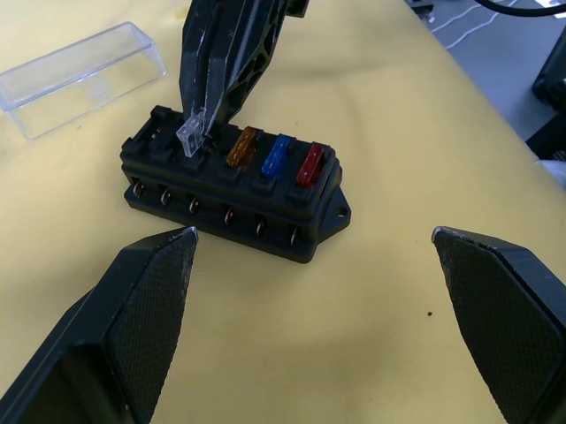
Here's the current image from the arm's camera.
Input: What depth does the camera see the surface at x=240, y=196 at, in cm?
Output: Somewhere near 14.4 cm.
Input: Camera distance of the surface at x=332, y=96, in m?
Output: Somewhere near 0.218 m.
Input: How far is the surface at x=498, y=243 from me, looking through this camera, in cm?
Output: Estimated at 7.9 cm.
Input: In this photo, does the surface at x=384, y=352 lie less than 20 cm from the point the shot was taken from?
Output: yes
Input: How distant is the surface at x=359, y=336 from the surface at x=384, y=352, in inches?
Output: approx 0.4 in
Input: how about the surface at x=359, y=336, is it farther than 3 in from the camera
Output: yes
